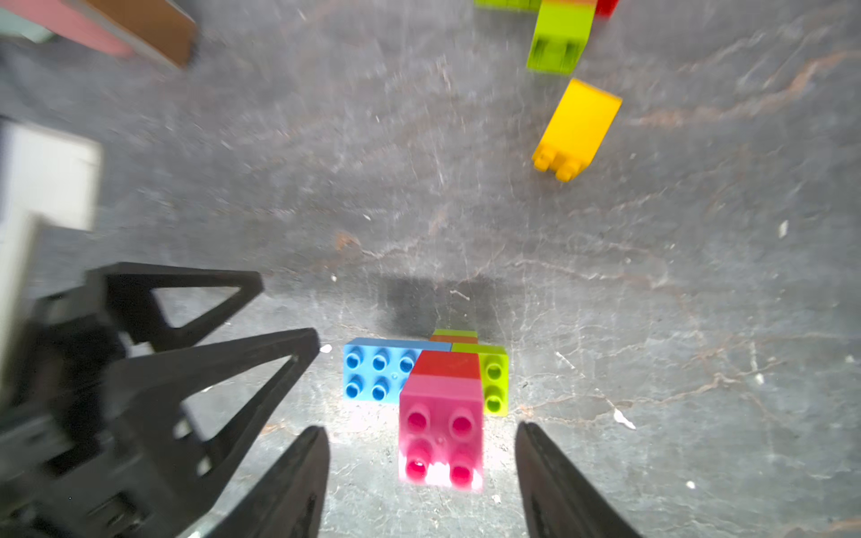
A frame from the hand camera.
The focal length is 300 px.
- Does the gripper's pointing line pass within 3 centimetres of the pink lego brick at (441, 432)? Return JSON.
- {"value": true}
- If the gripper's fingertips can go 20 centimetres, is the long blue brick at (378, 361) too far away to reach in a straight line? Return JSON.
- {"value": false}
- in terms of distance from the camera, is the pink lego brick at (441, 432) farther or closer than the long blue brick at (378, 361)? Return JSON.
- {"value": "closer"}
